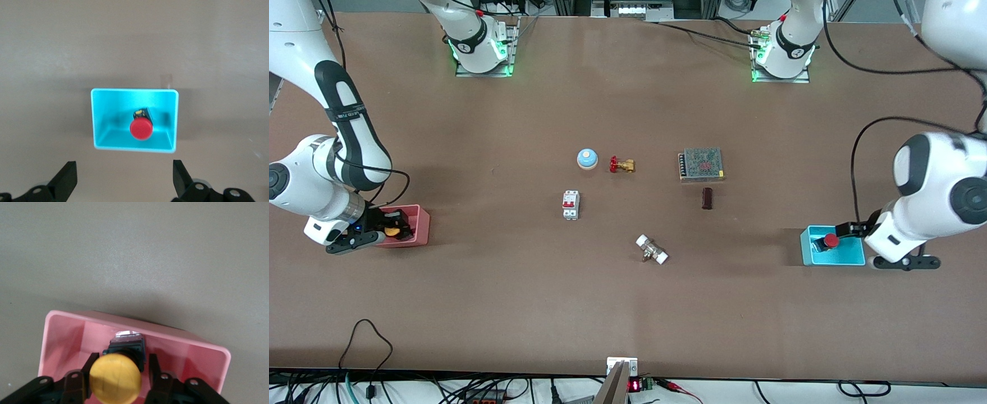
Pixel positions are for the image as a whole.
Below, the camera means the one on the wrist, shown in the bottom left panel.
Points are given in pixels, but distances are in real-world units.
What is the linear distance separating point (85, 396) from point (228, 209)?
0.227 metres

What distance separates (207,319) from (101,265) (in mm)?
140

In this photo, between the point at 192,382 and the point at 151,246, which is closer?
the point at 192,382

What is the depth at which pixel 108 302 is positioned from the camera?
0.194 m

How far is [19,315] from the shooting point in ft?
0.659

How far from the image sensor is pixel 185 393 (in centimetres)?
10.5

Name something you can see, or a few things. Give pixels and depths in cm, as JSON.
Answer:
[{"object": "yellow-capped push button", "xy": [115, 377], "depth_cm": 11.3}]

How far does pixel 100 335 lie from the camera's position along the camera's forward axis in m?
0.195

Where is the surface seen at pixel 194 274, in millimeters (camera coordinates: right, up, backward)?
(68, 34, -186)

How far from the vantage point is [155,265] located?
0.188 m

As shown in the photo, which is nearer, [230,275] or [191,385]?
[191,385]

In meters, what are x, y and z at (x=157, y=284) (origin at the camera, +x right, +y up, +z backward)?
(0.025, 0.023, -0.189)

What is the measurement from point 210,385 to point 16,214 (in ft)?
0.897

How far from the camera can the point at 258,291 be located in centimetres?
18.5

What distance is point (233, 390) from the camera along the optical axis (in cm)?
19.6

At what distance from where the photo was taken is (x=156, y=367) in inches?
5.12

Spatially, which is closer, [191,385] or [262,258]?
[191,385]

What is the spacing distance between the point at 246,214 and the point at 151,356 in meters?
0.185
